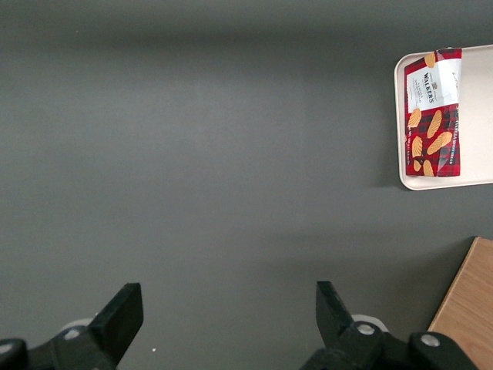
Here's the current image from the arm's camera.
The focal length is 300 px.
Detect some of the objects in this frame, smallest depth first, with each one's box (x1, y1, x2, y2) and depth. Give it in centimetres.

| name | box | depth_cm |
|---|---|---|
| red snack packet | [404, 49, 461, 177] | 51.3 |
| brown wooden board | [429, 237, 493, 370] | 56.7 |
| white tray | [394, 45, 493, 190] | 58.7 |

